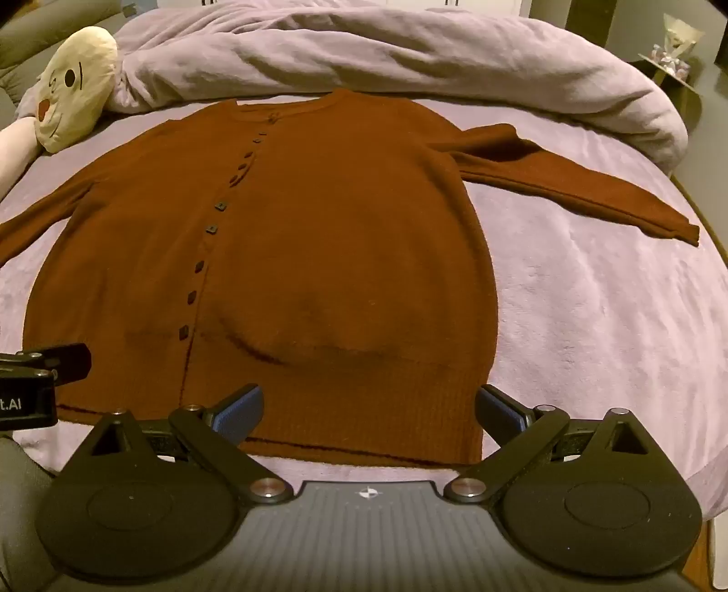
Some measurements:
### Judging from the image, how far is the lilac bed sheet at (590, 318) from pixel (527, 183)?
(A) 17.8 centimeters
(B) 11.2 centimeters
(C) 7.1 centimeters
(A)

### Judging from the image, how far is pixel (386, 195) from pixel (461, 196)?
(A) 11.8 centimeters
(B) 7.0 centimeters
(B)

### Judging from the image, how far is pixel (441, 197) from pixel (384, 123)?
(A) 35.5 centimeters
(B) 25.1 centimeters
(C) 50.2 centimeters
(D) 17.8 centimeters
(D)

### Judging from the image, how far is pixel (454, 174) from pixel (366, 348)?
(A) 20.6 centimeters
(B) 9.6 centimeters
(A)

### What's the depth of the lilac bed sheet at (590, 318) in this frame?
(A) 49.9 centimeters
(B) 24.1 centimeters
(B)

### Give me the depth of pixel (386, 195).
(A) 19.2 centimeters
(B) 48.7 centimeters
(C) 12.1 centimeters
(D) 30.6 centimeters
(D)

